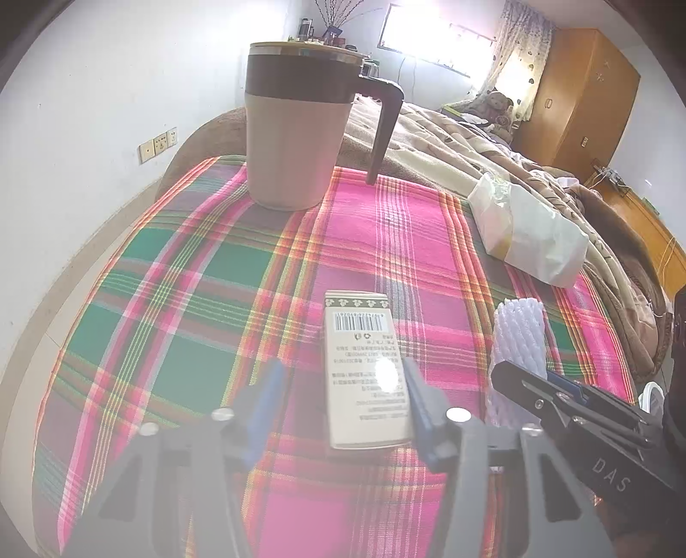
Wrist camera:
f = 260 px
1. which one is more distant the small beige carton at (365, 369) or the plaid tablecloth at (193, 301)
That's the plaid tablecloth.
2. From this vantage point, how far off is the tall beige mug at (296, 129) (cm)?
Depth: 15.2cm.
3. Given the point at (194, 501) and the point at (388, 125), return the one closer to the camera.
The point at (194, 501), it seems.
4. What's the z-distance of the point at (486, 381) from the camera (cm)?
14.1cm or so.
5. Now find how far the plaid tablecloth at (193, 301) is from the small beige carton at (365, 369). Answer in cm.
~10.2cm
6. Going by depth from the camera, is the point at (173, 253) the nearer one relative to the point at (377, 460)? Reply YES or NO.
NO
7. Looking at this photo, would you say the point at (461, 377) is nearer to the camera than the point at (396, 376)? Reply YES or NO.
NO
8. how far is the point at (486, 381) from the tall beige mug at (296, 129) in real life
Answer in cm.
The distance is about 20.6cm.
